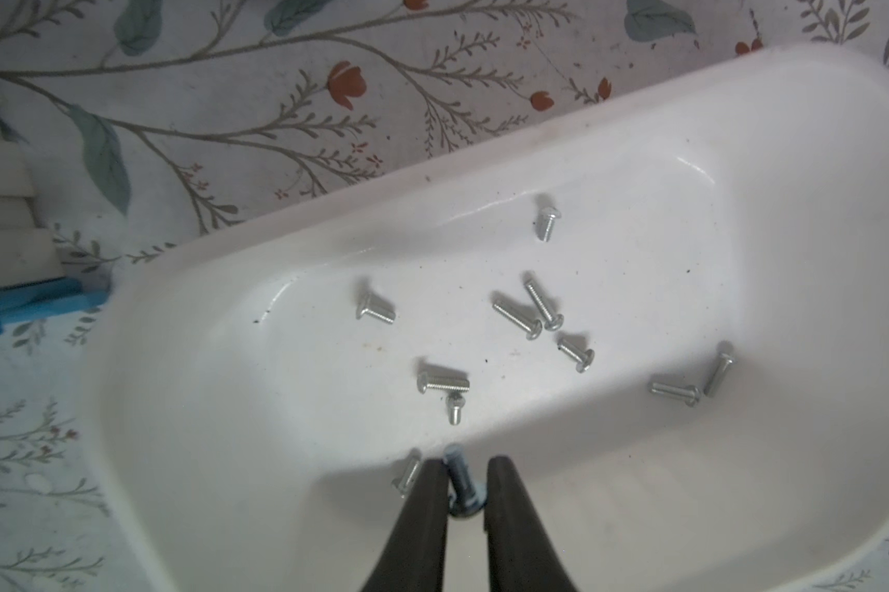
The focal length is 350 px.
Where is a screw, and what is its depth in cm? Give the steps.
Pixel: (555, 318)
Edge pixels: (524, 284), (559, 328)
Apparent size = √((559 − 524)² + (328 − 284)²) = 56 px
Physical size ≈ 2.5 cm
Depth = focal length × physical size / apparent size = 350 × 2.5 / 56 = 15.6 cm
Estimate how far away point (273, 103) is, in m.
0.137
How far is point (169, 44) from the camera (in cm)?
13.2
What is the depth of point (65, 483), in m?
0.159
